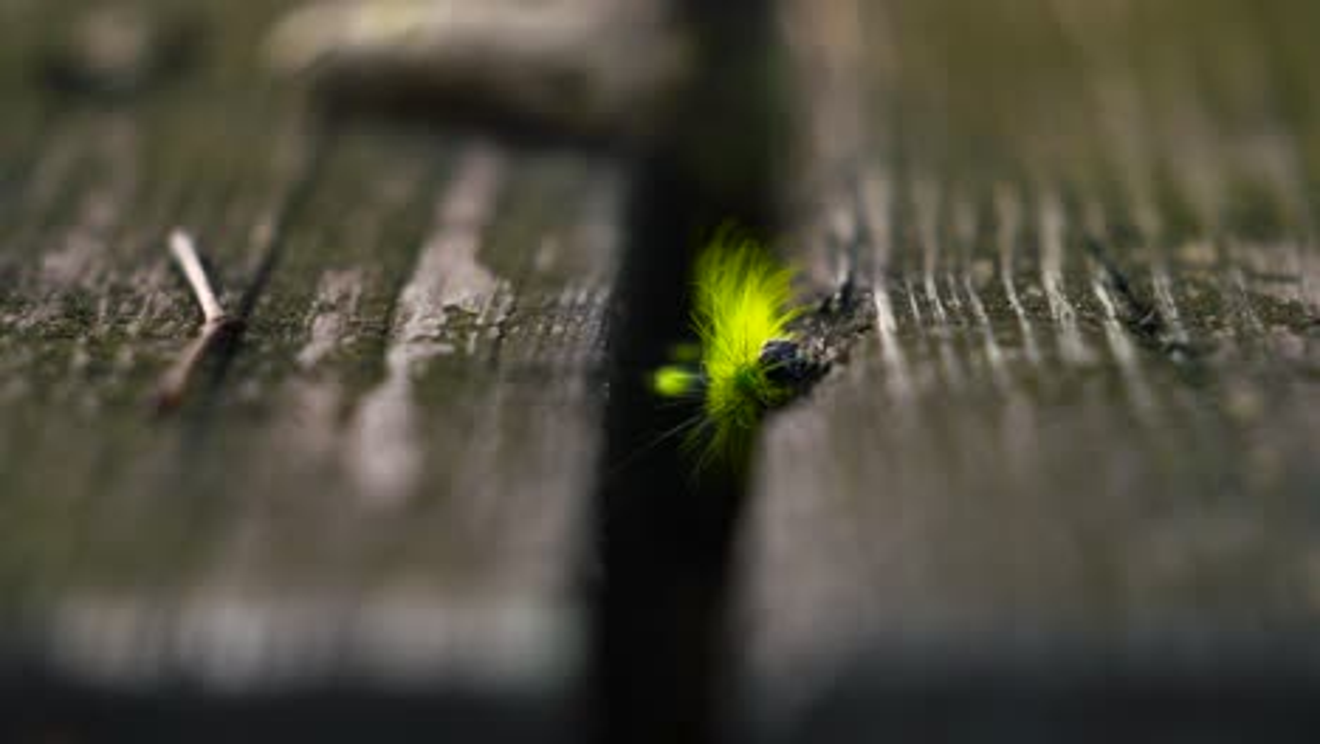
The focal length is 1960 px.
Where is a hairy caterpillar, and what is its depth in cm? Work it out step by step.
Pixel: (737, 348)
Endpoints: (723, 457), (754, 240)
Size in pixels = √((754 - 723)² + (457 - 240)²) = 219 px
Actual size ≈ 1.7 cm
Distance = focal length × actual size / size in pixels = 1960 × 1.7 / 219 = 15.2 cm
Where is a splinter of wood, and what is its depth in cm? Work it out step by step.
Pixel: (210, 325)
Endpoints: (170, 410), (190, 238)
Size in pixels = √((190 - 170)² + (410 - 238)²) = 173 px
Actual size ≈ 1.3 cm
Distance = focal length × actual size / size in pixels = 1960 × 1.3 / 173 = 14.7 cm
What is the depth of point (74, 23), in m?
0.201
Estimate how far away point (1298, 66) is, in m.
0.189
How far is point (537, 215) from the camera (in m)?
0.164
